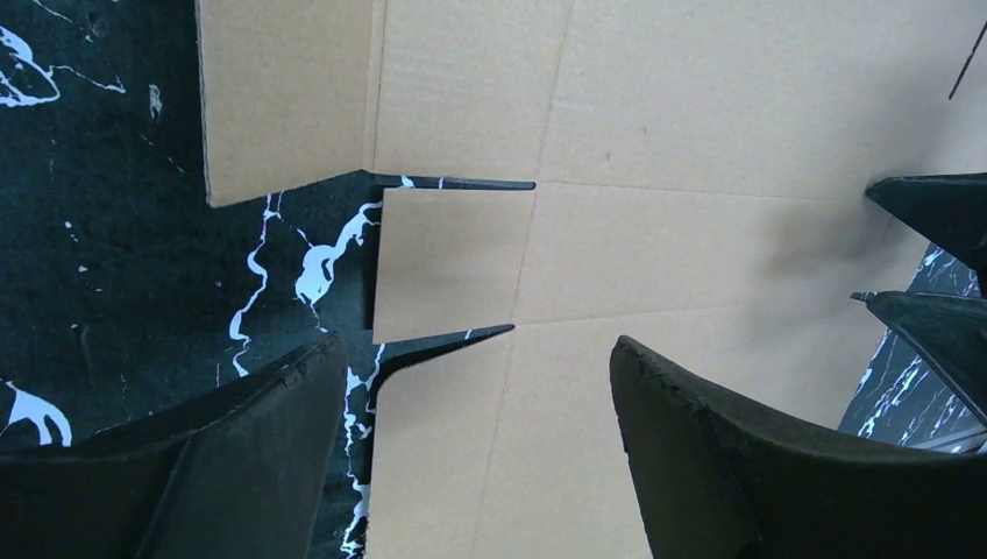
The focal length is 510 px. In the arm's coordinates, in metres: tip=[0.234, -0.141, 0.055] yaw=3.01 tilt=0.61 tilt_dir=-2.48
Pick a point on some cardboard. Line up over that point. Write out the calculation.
Cardboard: at (704, 121)
Spot straight below the gripper: (428, 289)
Error right in the image ≈ 0.122 m
Error up in the image ≈ 0.051 m
Image right, in the arm's axes = (cos(yaw), sin(yaw)) = (cos(3.01), sin(3.01)) = (-0.991, 0.131)
Image up, in the arm's axes = (-sin(yaw), cos(yaw)) = (-0.131, -0.991)
Move = error right · image right + error up · image up = 0.122 · (-0.991, 0.131) + 0.051 · (-0.131, -0.991) = (-0.128, -0.035) m
Goal = tip + move = (0.234, -0.141) + (-0.128, -0.035) = (0.106, -0.176) m
Distance to move = √((-0.128)² + (-0.035)²) = 0.133 m
Already lined up (within 0.02 m)? 0.133 ≥ 0.02, so no
